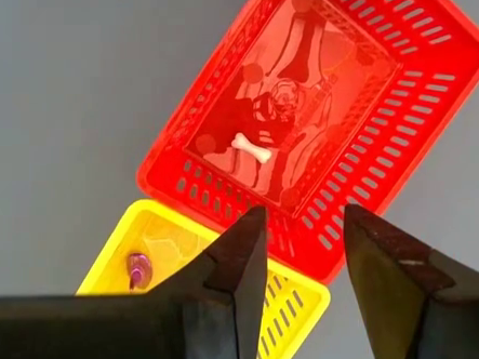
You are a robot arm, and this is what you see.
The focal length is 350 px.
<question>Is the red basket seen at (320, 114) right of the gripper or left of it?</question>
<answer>Going by the photo, right.</answer>
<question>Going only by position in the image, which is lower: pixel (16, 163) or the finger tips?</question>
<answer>In the image, the finger tips appear lower than pixel (16, 163).</answer>
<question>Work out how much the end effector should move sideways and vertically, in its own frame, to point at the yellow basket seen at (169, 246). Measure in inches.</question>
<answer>The gripper should go 2.9 in left and 2.7 in down.</answer>
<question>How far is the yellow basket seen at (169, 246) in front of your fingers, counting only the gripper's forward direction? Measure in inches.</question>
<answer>It's 3.6 in.</answer>
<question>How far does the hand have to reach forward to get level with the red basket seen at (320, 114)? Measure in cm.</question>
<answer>12.2 cm ahead.</answer>
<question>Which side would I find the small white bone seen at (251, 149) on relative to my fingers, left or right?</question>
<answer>Left, judging by the image.</answer>
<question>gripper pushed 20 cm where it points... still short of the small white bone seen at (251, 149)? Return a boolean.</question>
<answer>false</answer>
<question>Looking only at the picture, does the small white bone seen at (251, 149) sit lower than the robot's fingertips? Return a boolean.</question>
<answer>False.</answer>
